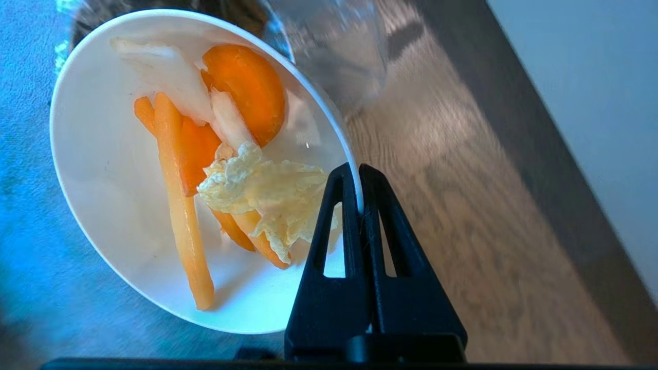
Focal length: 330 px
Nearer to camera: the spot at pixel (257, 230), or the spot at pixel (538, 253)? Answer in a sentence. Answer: The nearer one is the spot at pixel (257, 230).
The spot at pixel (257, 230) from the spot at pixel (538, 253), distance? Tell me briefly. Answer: Roughly 0.62 metres.
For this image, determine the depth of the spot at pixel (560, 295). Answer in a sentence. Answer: Its depth is about 0.60 metres.
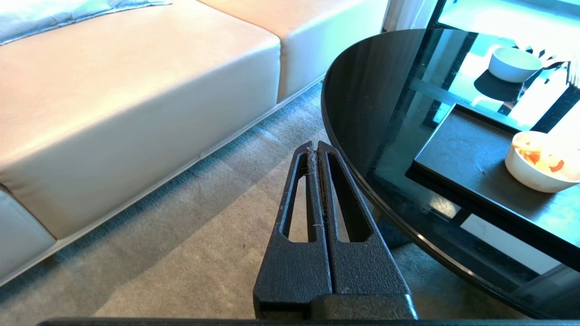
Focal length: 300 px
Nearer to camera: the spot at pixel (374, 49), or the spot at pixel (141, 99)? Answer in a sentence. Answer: The nearer one is the spot at pixel (141, 99).
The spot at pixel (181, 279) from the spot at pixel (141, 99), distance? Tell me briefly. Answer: Roughly 0.47 metres.
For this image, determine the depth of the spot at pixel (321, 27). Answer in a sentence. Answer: Its depth is about 1.07 metres.
